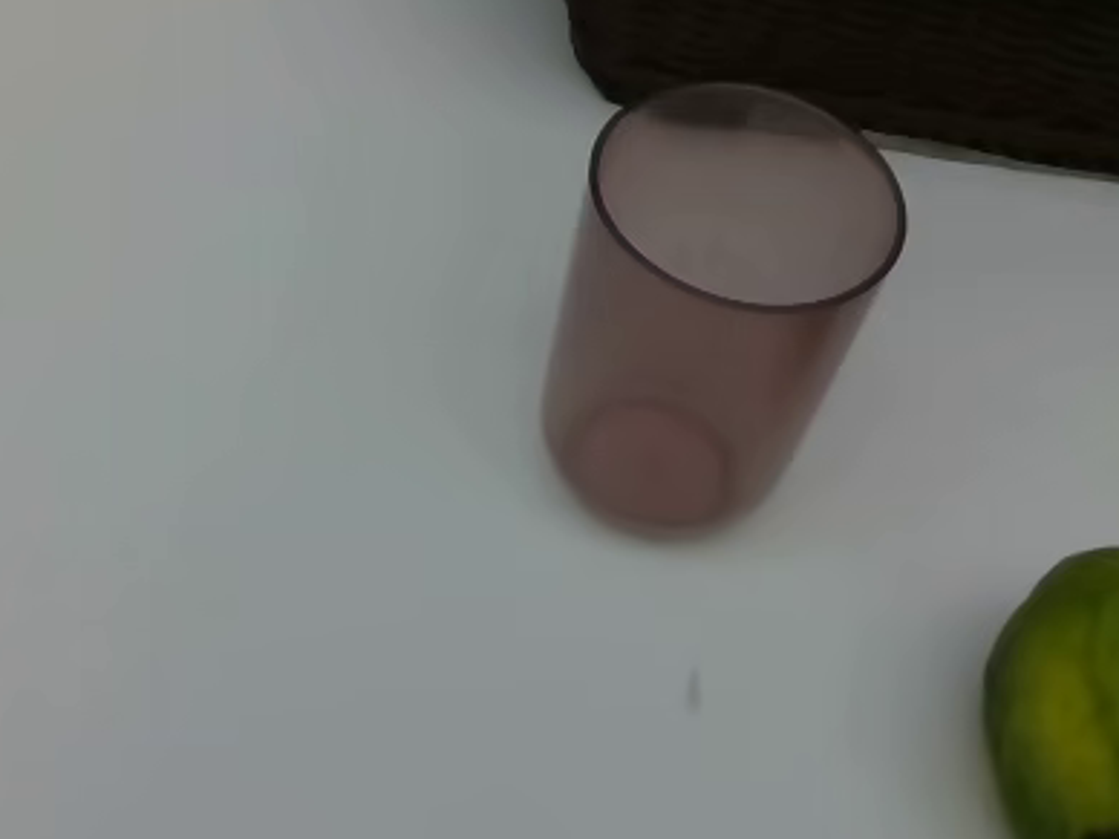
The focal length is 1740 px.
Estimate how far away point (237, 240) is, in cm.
47.9
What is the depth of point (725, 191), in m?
0.40
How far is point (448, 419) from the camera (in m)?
0.45
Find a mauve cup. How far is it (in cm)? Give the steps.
Location: (742, 229)
Opposite edges: (585, 501), (799, 102)
Apparent size = √((799 - 585)² + (501 - 102)²) = 453 px
Actual size ≈ 10.7 cm
Distance from the camera = focal length × actual size / apparent size = 1740 × 10.7 / 453 = 41.1 cm
